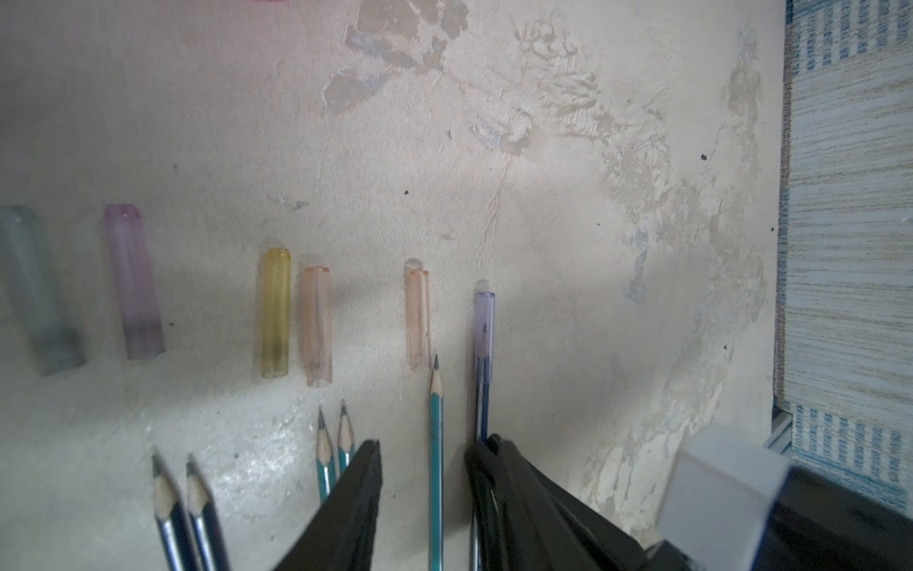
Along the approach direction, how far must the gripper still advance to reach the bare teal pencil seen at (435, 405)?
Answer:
around 6.0 centimetres
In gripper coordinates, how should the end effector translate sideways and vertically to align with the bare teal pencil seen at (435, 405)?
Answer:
0.3 centimetres left, then 4.5 centimetres down
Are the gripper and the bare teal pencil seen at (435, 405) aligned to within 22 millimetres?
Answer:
no
